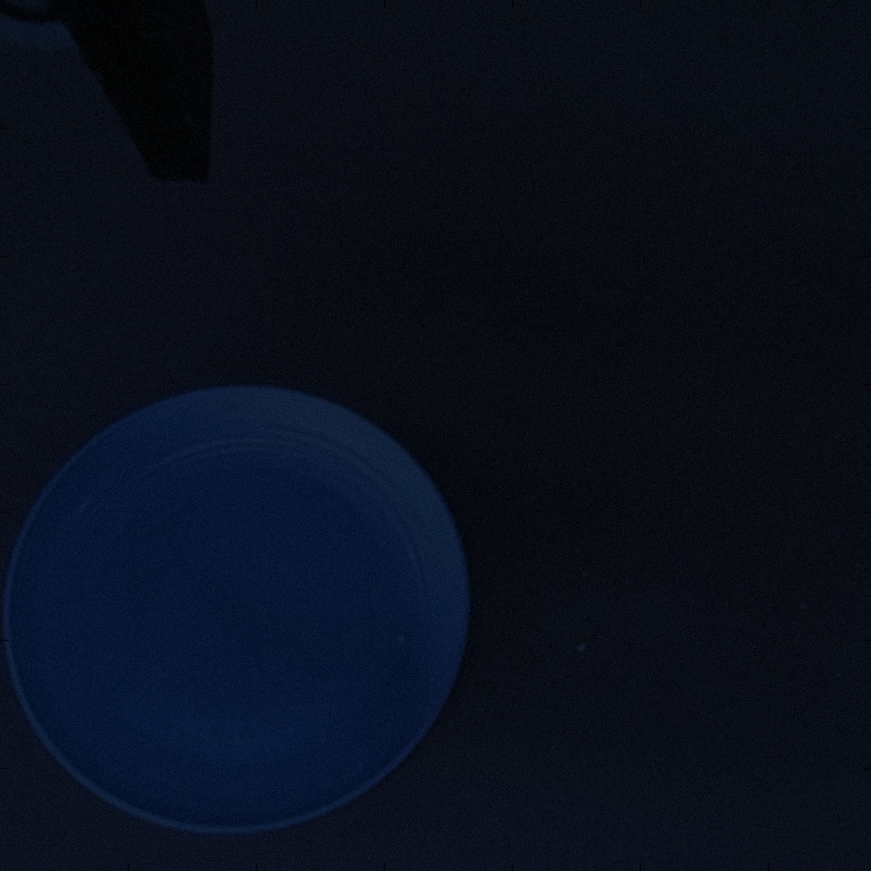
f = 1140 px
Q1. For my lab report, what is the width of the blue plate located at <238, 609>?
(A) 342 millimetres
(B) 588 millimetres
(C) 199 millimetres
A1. (C) 199 millimetres

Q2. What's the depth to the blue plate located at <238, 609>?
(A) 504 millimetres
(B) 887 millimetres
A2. (A) 504 millimetres

